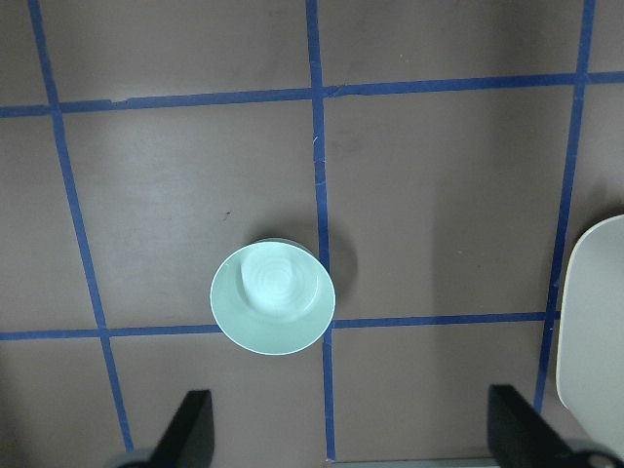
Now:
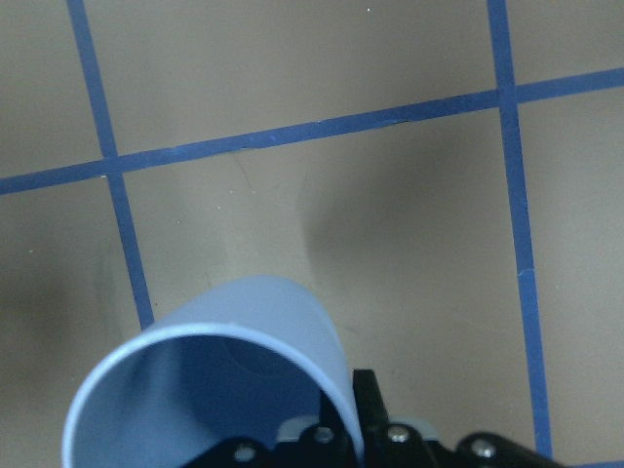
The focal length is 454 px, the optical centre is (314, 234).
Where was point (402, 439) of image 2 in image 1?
on the gripper
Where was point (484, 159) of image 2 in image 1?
out of view
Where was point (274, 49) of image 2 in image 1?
out of view
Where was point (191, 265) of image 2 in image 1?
out of view
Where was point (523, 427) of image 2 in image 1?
[572, 37]
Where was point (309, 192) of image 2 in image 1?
out of view
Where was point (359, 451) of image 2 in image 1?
on the gripper
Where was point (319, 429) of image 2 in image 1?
on the gripper
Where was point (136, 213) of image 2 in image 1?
out of view
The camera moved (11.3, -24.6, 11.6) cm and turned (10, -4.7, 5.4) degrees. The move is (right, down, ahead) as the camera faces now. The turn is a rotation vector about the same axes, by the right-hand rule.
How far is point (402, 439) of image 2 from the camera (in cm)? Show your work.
Same point in image 1: it moves with the camera, so can't triangulate
Depth ≈ 11.1 cm
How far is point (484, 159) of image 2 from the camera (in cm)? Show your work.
Same point in image 1: out of view, so can't triangulate
Depth ≈ 25.9 cm
